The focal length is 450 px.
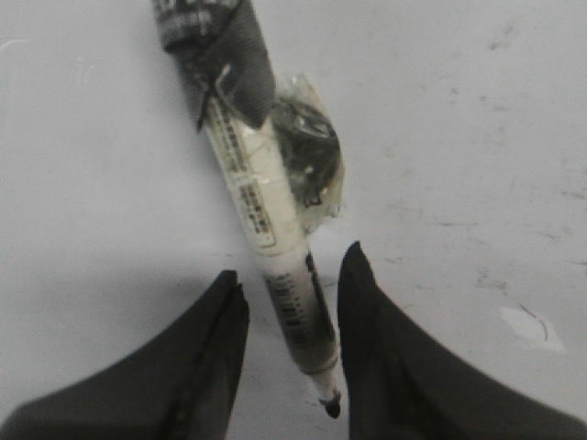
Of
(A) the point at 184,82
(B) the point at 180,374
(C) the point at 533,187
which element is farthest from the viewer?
(C) the point at 533,187

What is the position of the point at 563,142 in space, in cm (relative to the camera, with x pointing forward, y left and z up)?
(11.5, -6.8, 1.4)

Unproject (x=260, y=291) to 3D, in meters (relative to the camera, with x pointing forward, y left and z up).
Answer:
(0.155, 0.012, -0.032)

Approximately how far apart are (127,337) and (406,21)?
0.499 feet

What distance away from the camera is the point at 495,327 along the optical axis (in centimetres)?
14.0

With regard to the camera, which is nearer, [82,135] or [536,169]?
[536,169]

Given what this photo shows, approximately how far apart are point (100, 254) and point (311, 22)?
0.111 meters

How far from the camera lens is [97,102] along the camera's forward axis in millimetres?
140

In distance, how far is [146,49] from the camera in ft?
0.425

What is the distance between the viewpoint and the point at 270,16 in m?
0.118

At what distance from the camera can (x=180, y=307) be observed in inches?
6.55

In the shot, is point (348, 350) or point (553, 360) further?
point (553, 360)

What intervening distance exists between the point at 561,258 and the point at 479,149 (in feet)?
0.131

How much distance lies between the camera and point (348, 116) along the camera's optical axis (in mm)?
124

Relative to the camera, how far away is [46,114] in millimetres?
146

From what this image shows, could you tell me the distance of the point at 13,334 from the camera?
7.64 inches

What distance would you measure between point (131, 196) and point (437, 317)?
107 mm

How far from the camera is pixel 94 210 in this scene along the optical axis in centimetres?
15.7

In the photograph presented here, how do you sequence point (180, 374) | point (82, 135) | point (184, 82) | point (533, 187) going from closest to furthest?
1. point (180, 374)
2. point (184, 82)
3. point (533, 187)
4. point (82, 135)

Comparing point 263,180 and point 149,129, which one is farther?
point 149,129

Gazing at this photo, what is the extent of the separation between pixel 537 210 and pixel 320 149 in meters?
0.061

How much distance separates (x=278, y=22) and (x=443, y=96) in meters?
0.047

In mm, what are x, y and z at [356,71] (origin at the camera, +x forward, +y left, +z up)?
(119, -16, 34)
